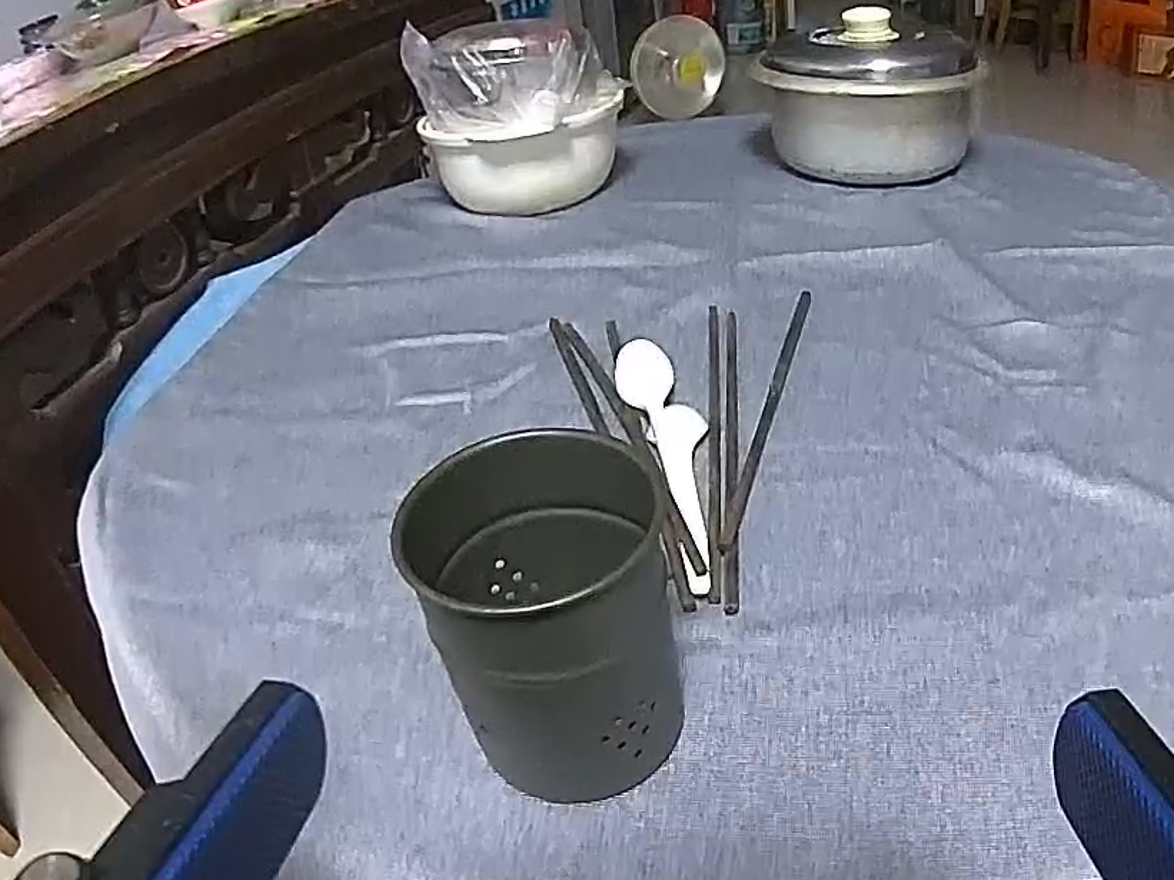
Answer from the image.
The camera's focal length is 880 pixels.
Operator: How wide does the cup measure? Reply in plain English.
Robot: The breadth of the cup is about 73 millimeters.
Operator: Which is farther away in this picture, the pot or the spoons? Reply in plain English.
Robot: Between the pot and the spoons, the greater distance from the camera belongs to the pot.
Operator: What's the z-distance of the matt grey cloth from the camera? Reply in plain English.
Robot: The estimated depth of the matt grey cloth from the camera is 378 millimeters.
